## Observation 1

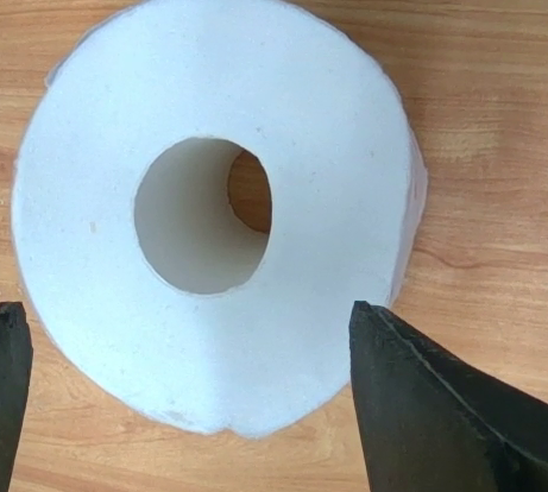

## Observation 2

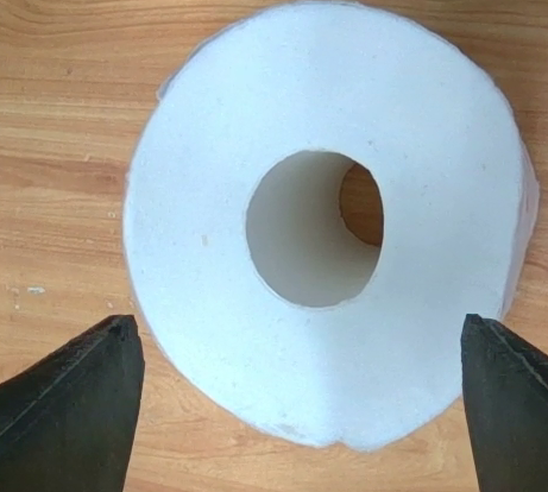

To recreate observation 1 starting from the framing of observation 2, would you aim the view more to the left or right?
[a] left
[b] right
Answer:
b
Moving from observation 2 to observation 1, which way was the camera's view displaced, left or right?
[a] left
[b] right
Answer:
b
